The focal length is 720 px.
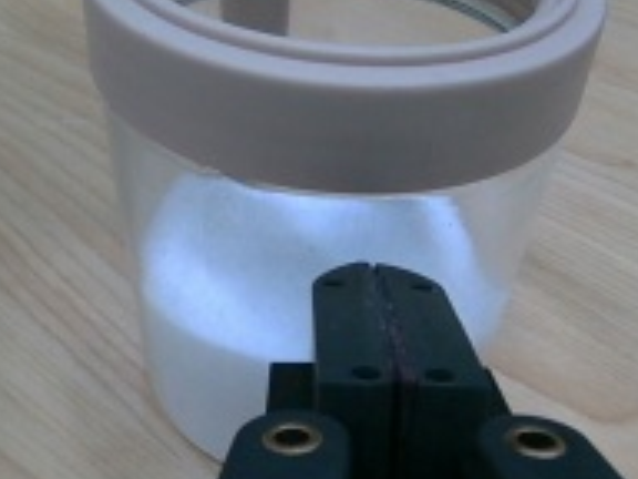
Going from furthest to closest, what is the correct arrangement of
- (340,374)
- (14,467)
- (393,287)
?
(14,467) > (393,287) > (340,374)

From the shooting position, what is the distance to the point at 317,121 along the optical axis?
0.09 metres

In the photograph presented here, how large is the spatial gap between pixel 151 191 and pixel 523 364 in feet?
0.35

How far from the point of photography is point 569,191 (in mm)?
232

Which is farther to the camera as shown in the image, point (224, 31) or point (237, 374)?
point (237, 374)

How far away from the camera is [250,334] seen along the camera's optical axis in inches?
4.40

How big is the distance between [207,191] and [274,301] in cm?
1.8

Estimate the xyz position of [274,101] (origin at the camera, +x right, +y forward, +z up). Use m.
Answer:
(-0.005, 0.089, 0.016)

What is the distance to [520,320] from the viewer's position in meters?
0.19

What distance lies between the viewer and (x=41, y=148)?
0.23 meters

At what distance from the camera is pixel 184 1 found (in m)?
0.13

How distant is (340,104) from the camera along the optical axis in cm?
8.8

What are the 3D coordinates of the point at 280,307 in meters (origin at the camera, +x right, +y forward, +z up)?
(-0.005, 0.103, -0.010)

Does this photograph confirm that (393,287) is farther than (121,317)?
No

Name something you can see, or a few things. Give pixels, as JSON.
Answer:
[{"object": "pale ring", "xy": [340, 61]}]

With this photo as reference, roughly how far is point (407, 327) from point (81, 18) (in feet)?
0.86

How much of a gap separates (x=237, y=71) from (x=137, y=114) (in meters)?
0.02

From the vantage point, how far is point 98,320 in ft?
0.58
